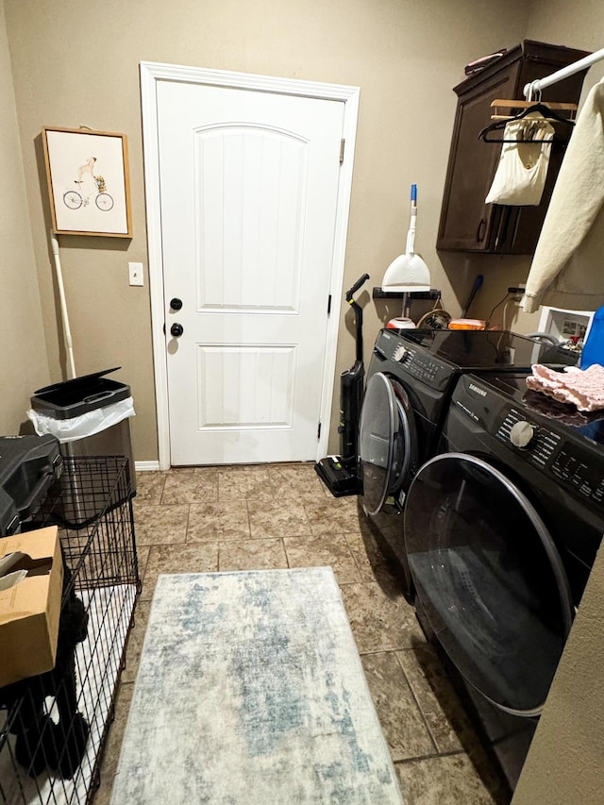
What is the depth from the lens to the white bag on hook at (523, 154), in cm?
158.7
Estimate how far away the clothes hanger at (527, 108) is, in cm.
156.9
